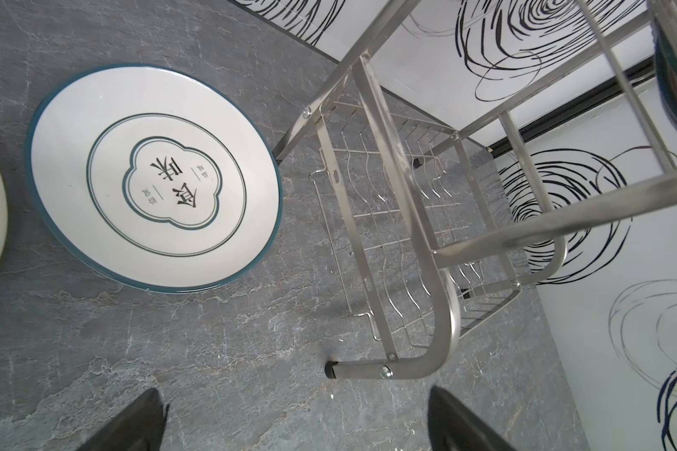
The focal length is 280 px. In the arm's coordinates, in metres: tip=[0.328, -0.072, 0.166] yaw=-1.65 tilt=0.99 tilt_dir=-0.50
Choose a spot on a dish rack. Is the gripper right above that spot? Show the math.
Dish rack: pixel (422, 267)
Going straight down, the gripper lands at: (184, 383)
Gap right in the picture ~ 0.110 m
Gap up in the picture ~ 0.066 m
Picture right, in the arm's axes = (cos(yaw), sin(yaw)) = (cos(-1.65), sin(-1.65)) = (-0.079, -0.997)
Picture up, in the arm's axes = (-sin(yaw), cos(yaw)) = (0.997, -0.079)
Move = gap right * picture right + gap up * picture up = 0.110 * (-0.079, -0.997) + 0.066 * (0.997, -0.079) = (0.057, -0.115) m
New position = tip + move = (0.328, -0.072) + (0.057, -0.115) = (0.385, -0.187) m
Length of the move = sqrt(0.057**2 + (-0.115)**2) = 0.128 m
Lined up (within 0.02 m)? 0.128 >= 0.02, so no
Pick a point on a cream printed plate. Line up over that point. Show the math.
Cream printed plate: pixel (152, 168)
Going straight down, the gripper lands at: (184, 383)
Gap right in the picture ~ -0.053 m
Gap up in the picture ~ 0.162 m
Picture right, in the arm's axes = (cos(yaw), sin(yaw)) = (cos(-1.65), sin(-1.65)) = (-0.079, -0.997)
Picture up, in the arm's axes = (-sin(yaw), cos(yaw)) = (0.997, -0.079)
Move = gap right * picture right + gap up * picture up = -0.053 * (-0.079, -0.997) + 0.162 * (0.997, -0.079) = (0.166, 0.040) m
New position = tip + move = (0.328, -0.072) + (0.166, 0.040) = (0.494, -0.032) m
Length of the move = sqrt(0.166**2 + 0.040**2) = 0.171 m
Lined up already (within 0.02 m)? 0.171 >= 0.02, so no
